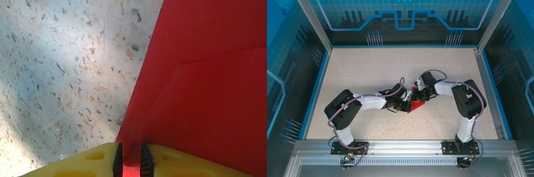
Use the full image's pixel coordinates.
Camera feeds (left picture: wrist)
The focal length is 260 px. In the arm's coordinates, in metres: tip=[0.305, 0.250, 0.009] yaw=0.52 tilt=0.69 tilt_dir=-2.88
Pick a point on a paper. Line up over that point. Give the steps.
Paper: pixel (248, 30)
Where the gripper would land: (135, 154)
Offset right in the image ≈ 0.034 m
Offset up in the image ≈ 0.050 m
Image right, in the arm's axes = (cos(yaw), sin(yaw)) = (cos(0.52), sin(0.52)) = (0.868, 0.497)
Image up, in the arm's axes = (-sin(yaw), cos(yaw)) = (-0.497, 0.868)
Move = offset right × image right + offset up × image up = 0.034 × (0.868, 0.497) + 0.050 × (-0.497, 0.868) = (0.005, 0.060) m
New position = tip + move = (0.305, 0.250) + (0.005, 0.060) = (0.310, 0.310) m
Distance to move = √(0.005² + 0.060²) = 0.060 m
Lined up already (within 0.02 m)? 0.060 ≥ 0.02, so no
